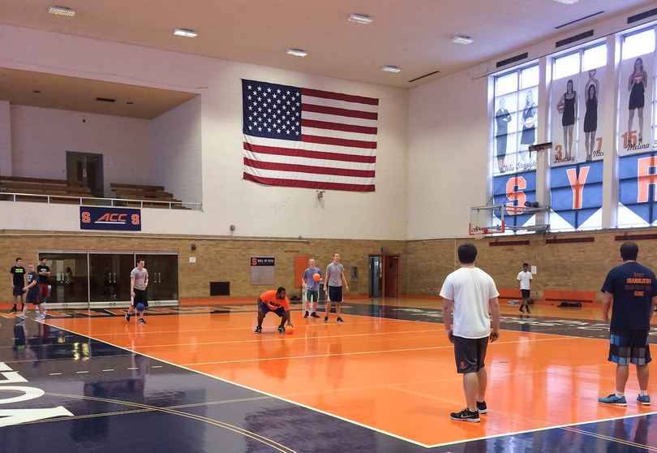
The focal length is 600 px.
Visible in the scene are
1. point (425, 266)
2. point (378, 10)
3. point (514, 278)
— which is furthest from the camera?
point (425, 266)

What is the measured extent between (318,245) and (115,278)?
1113cm

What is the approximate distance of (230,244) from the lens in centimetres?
3177

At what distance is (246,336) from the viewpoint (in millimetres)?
15016

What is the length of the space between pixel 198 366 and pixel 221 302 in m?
20.7

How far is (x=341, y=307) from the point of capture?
86.9 feet

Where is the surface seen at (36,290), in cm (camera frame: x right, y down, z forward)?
(-962, 210, 1989)

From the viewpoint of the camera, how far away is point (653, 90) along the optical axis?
82.6ft

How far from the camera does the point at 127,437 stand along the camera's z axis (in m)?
5.90

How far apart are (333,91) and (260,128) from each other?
5.16 metres

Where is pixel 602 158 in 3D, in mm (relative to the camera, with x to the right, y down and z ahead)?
(12190, -3016, 26844)

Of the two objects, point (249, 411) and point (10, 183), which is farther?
point (10, 183)

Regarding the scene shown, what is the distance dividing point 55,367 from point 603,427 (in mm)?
8436

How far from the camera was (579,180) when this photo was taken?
27.9 meters

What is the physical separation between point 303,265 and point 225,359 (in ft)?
74.1

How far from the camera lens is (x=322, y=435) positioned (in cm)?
607

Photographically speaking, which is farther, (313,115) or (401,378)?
(313,115)

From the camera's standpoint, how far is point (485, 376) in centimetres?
688

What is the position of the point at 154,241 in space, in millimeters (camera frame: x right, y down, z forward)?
(-8564, 739, 29672)

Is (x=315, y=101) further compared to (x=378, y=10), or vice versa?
(x=315, y=101)

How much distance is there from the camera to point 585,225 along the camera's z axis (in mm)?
27688

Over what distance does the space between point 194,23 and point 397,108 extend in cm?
1459

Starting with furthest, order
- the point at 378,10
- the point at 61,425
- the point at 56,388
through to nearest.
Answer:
the point at 378,10 → the point at 56,388 → the point at 61,425
